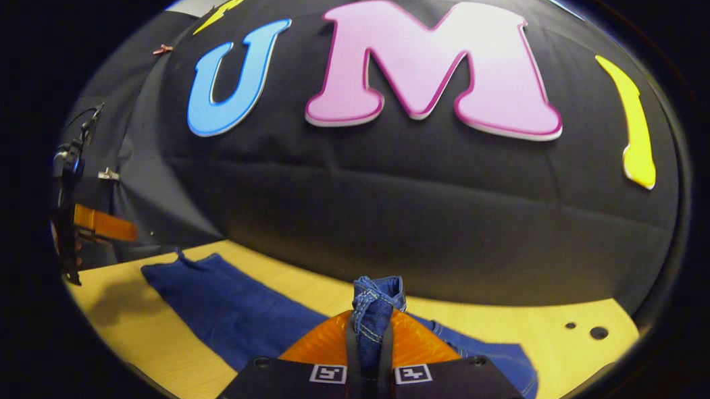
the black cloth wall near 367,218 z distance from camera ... 34.4 centimeters
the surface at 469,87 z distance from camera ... 23.4 centimeters
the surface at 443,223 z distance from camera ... 29.7 centimeters
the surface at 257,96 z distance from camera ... 34.9 centimeters
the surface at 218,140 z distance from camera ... 42.0 centimeters
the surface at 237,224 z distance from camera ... 50.4 centimeters
